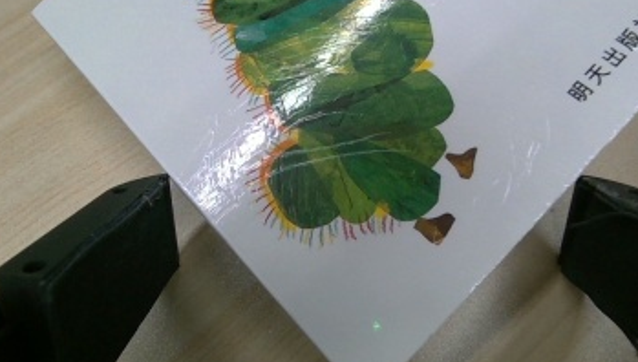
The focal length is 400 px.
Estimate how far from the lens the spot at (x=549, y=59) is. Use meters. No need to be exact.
Estimated at 0.08 m.

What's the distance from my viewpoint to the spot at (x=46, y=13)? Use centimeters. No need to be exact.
Maybe 10 cm.

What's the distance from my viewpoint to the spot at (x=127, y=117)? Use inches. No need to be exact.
3 in.

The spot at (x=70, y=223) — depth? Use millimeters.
It's 65 mm away.

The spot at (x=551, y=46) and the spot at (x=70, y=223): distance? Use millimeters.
Best guess: 95 mm.

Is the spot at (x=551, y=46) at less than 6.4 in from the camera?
yes

